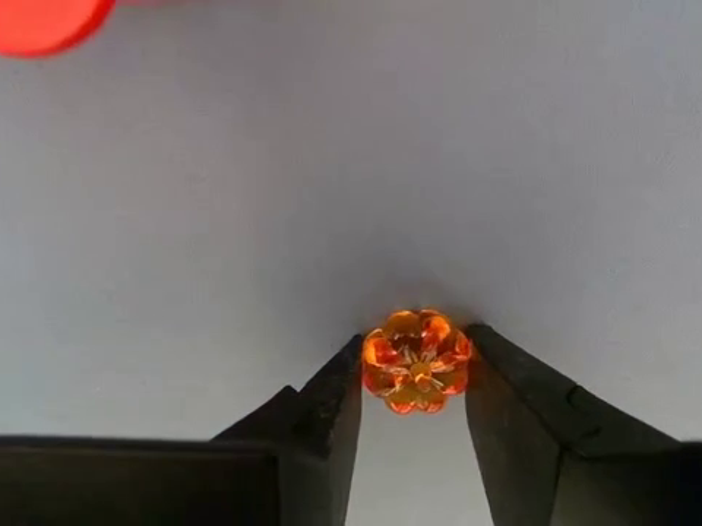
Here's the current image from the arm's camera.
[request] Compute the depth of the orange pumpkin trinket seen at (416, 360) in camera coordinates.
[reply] 9.8 centimeters
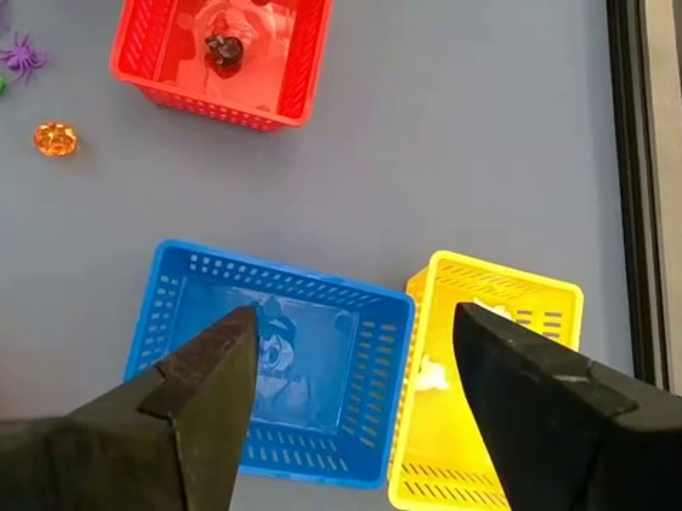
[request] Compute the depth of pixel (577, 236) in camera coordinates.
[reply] 39.1 centimeters
